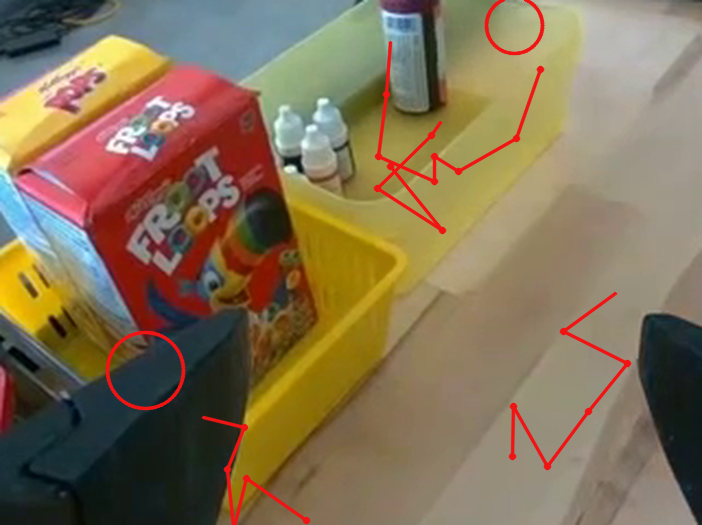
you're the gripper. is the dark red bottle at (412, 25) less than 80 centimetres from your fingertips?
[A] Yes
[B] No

[A] Yes

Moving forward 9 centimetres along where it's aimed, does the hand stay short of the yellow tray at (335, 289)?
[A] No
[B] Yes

[B] Yes

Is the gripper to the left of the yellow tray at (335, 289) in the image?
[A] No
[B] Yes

[A] No

